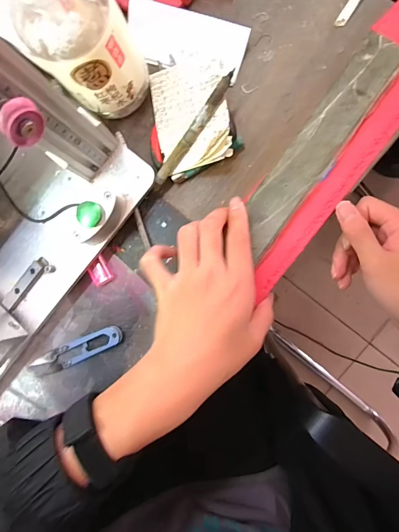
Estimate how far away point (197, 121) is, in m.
0.317
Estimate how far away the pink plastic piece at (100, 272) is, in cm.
35.1
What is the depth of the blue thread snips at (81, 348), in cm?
35.1
